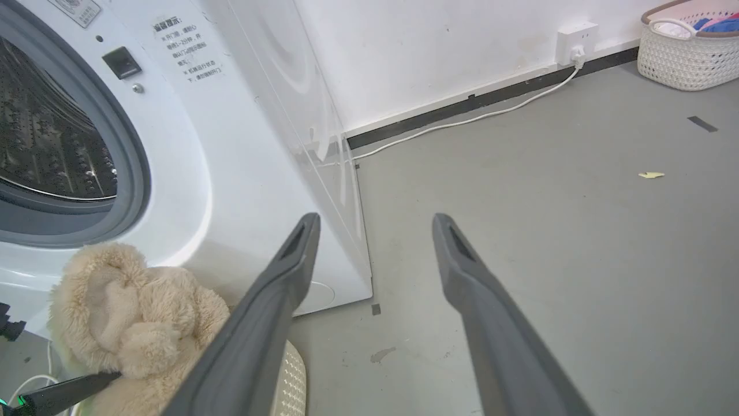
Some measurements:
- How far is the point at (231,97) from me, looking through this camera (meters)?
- 0.241 m
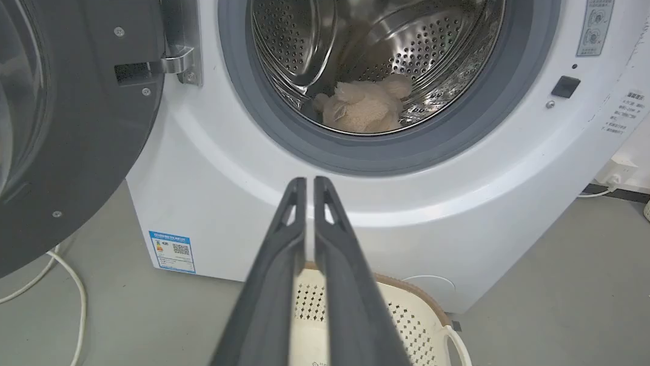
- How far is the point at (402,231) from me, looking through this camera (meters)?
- 0.442 m
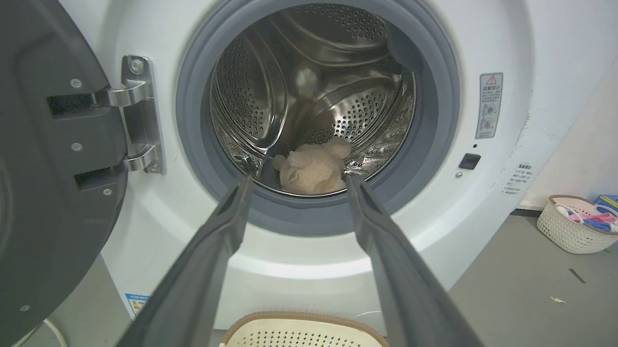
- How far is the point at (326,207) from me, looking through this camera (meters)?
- 0.405 m
